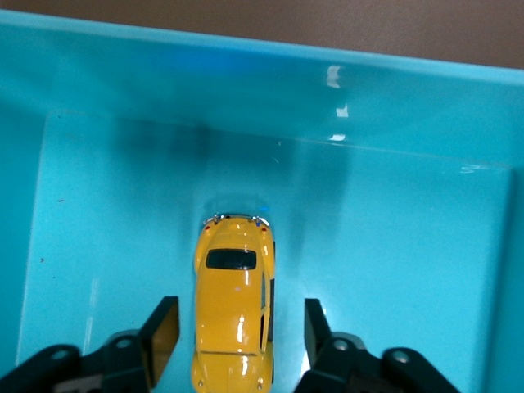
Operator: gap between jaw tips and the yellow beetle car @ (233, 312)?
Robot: Roughly 0.007 m.
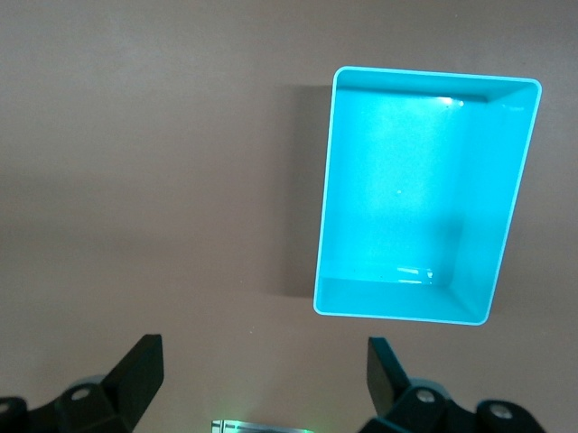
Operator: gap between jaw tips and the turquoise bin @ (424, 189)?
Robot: Roughly 0.437 m.
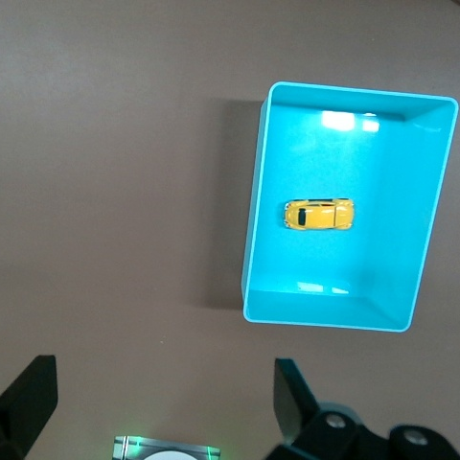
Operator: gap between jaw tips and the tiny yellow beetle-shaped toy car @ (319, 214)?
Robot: Roughly 0.449 m.
